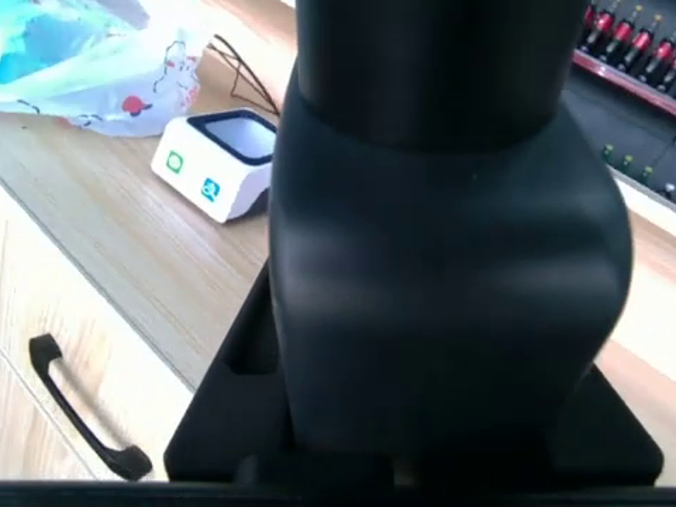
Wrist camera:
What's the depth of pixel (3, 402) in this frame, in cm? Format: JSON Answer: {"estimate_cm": 34.2}
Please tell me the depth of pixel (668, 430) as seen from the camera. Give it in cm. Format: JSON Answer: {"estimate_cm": 45.5}
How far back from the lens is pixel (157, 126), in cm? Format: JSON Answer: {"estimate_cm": 49.8}
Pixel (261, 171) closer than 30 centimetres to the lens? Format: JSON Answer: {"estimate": false}
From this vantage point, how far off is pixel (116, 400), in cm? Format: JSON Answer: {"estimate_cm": 27.1}
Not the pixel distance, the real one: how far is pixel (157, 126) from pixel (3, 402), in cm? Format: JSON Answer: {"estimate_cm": 29.4}
